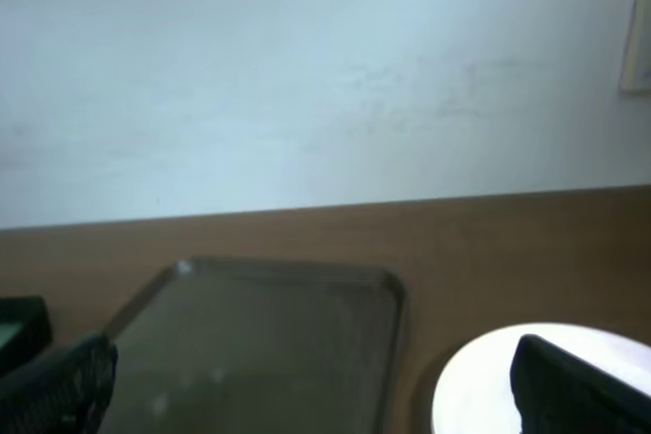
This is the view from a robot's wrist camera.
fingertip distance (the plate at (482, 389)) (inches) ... 11
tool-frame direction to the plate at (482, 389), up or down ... down
